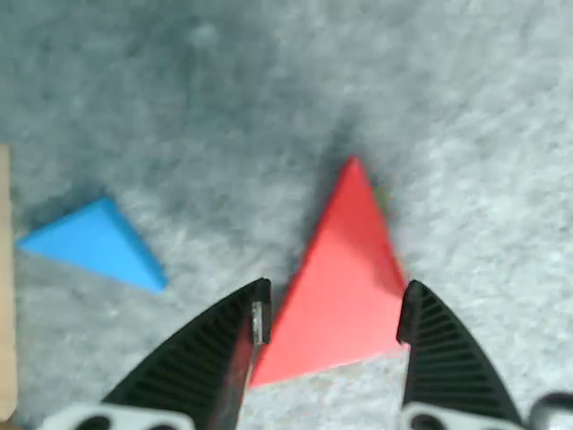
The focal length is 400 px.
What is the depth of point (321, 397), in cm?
16.2
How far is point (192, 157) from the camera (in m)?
0.120
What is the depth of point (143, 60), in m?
0.109
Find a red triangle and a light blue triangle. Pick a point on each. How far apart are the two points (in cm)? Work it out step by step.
Red triangle: pixel (338, 315), depth ≈ 13.6 cm
Light blue triangle: pixel (94, 239), depth ≈ 12.4 cm
Offset across the image ≈ 8.1 cm
Depth offset = 13.6 − 12.4 = 1.2 cm
Straight-line distance = √(offset across the image² + depth offset²) = √(8.1² + 1.2²) = 8.2 cm
